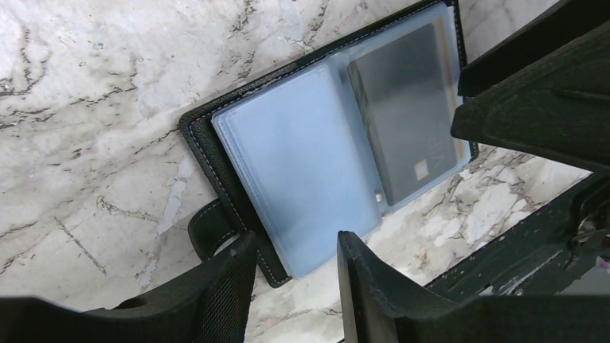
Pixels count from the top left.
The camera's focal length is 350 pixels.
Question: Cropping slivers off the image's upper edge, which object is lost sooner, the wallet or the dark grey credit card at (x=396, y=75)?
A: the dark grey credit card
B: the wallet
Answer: A: the dark grey credit card

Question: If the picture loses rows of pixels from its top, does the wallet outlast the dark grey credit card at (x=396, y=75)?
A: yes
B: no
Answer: A: yes

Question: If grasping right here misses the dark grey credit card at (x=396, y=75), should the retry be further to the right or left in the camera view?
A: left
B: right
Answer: B: right

